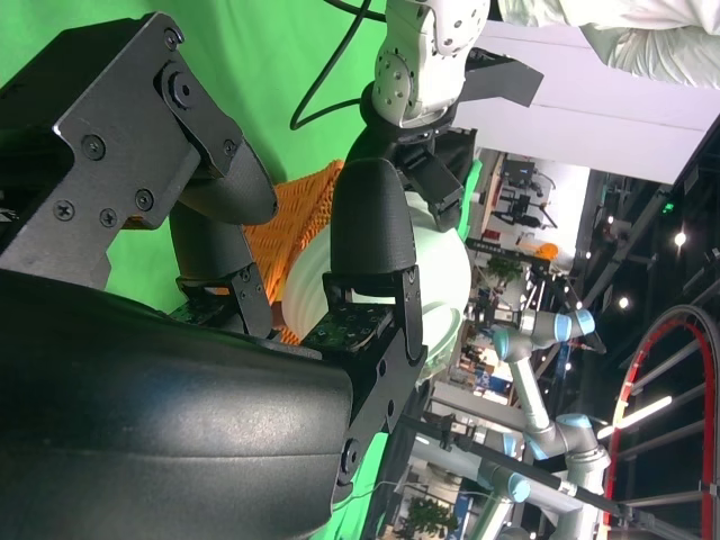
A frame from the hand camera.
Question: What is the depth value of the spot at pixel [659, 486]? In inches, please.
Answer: 172.6 in, roughly.

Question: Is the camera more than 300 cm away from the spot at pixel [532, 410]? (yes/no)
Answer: No.

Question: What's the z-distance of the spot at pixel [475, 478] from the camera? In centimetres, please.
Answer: Looks like 150.4 cm.

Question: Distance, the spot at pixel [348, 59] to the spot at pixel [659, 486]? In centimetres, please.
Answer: 543.9 cm or so.

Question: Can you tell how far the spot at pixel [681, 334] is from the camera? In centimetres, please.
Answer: Estimated at 474.1 cm.

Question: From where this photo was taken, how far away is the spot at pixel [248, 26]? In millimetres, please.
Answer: Close to 406 mm.

